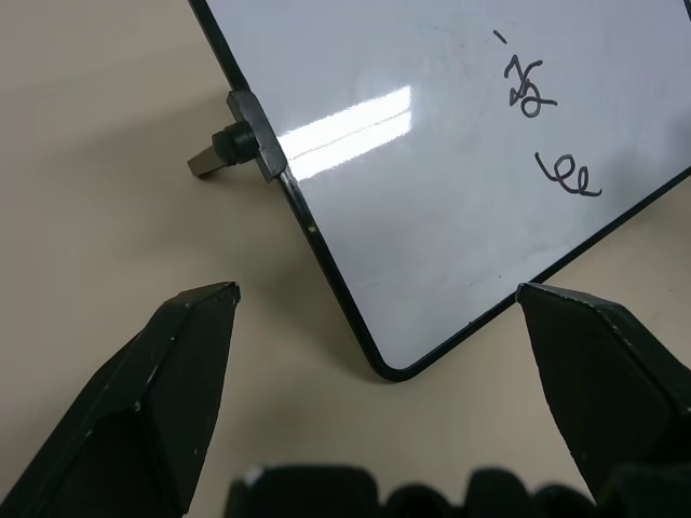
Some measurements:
| depth at pixel column 231, row 32 | 14 cm |
| pixel column 667, row 161 camera distance | 22 cm |
| depth reading for pixel column 569, row 89 | 20 cm |
| pixel column 360, row 285 vs pixel column 529, row 77 farther | pixel column 529, row 77 |
| 3D distance between pixel column 231, row 32 and pixel column 529, row 77 | 13 cm |
| pixel column 633, row 39 distance from lens | 21 cm |
| pixel column 308, row 204 z-depth | 15 cm |
